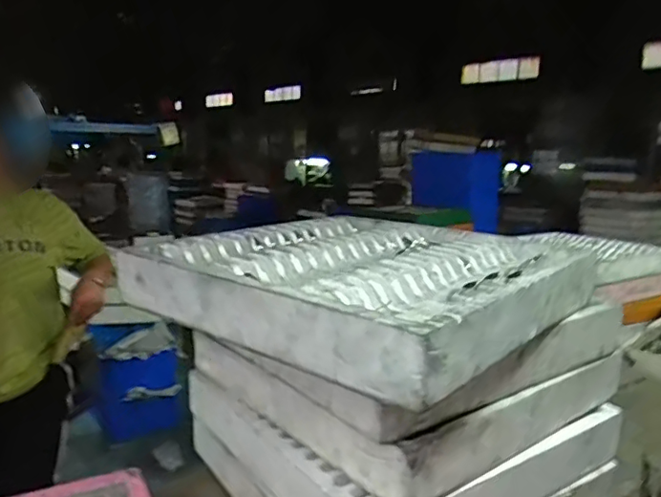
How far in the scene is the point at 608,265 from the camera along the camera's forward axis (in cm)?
214.7

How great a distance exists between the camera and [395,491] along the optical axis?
2.160 ft

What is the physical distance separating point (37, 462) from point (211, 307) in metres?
1.162

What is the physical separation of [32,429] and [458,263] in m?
1.295

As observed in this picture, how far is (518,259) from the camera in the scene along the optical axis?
96.8cm

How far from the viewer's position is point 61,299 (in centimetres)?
158.3

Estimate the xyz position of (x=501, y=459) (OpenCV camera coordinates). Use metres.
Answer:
(0.229, 0.283, 0.755)

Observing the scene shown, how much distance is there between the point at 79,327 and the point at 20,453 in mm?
379

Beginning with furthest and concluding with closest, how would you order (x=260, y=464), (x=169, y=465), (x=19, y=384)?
(x=169, y=465)
(x=19, y=384)
(x=260, y=464)

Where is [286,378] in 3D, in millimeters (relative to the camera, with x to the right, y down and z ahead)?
(-63, 186, 799)

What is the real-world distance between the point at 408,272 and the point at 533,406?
292mm

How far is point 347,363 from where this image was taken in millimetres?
572

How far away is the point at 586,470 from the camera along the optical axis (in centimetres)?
92.6

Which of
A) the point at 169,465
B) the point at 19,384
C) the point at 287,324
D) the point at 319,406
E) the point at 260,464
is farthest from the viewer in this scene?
the point at 169,465

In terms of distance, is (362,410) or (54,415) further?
(54,415)

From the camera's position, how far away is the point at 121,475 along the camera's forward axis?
877 millimetres

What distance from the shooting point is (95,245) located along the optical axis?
1.638 m

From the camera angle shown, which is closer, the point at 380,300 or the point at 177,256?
the point at 380,300

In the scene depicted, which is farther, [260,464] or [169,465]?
[169,465]

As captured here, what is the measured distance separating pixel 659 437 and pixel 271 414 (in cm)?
93.8

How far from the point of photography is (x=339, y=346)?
575 millimetres

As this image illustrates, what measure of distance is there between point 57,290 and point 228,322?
110.1cm

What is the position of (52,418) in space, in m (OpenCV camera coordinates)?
(-0.769, 0.468, 1.549)
